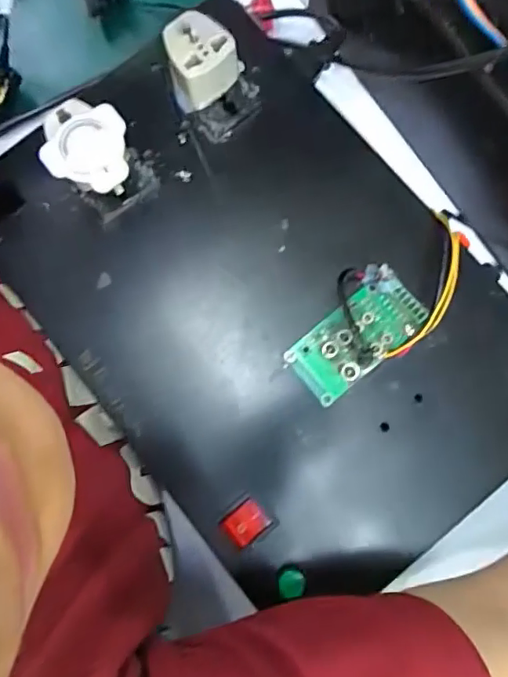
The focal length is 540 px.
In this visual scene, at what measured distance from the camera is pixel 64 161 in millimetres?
292

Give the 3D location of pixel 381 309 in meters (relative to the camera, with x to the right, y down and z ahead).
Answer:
(0.074, -0.017, 0.310)

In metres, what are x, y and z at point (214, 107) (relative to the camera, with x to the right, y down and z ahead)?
(-0.025, -0.144, 0.334)

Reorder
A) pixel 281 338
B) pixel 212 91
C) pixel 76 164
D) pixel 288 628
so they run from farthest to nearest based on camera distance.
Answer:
pixel 281 338 → pixel 212 91 → pixel 76 164 → pixel 288 628

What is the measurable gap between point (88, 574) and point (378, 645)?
0.123 m

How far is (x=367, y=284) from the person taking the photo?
0.313m

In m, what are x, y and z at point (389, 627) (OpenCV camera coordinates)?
(0.058, 0.124, 0.230)

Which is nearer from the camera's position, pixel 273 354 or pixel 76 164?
pixel 76 164

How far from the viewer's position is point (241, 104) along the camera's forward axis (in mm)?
333

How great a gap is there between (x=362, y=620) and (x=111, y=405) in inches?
6.93

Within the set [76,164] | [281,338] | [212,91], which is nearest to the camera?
[76,164]

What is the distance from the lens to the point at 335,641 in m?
0.218

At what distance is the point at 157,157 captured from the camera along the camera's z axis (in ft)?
1.096

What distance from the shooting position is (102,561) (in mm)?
237

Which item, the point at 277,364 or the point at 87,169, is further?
the point at 277,364

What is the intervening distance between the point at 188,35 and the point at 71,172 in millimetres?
106

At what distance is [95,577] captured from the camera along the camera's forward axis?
0.225 metres

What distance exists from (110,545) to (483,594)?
0.579ft

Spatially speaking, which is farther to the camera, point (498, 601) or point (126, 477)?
point (126, 477)

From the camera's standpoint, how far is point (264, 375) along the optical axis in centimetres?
55.4

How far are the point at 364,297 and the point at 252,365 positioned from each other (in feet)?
0.843

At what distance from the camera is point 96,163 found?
294 millimetres

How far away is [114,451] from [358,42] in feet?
1.031
